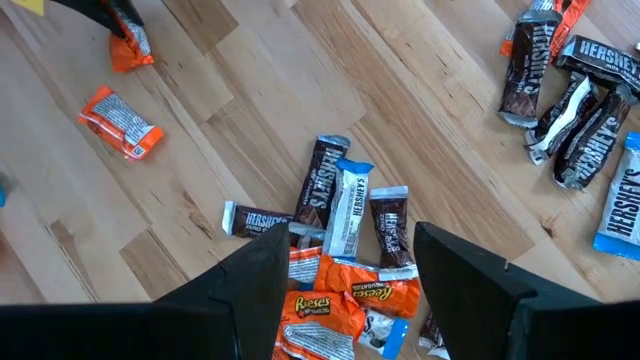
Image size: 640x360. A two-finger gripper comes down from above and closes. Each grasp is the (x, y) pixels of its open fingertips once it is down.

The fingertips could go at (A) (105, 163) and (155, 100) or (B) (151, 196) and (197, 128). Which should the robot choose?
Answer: A

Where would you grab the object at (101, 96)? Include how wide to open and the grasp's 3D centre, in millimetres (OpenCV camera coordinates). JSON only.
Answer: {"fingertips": [[106, 152], [139, 97]], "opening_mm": 61, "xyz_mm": [-191, -53, 302]}

